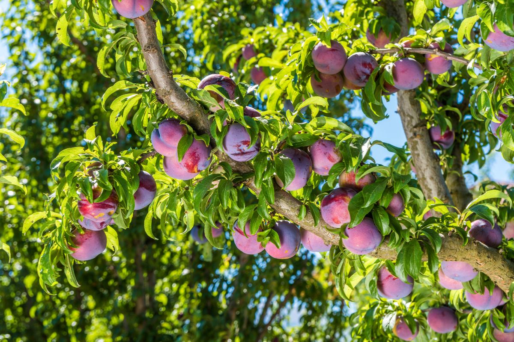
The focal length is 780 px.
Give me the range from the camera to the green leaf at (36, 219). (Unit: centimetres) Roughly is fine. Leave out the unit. 112
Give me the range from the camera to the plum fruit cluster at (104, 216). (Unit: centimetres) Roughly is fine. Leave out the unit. 104
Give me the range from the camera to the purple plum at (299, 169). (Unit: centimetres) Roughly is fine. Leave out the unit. 103
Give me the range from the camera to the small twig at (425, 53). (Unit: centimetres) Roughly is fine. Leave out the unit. 124
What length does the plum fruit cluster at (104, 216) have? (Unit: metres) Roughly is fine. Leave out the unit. 0.15
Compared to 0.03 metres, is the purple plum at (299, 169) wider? Yes.
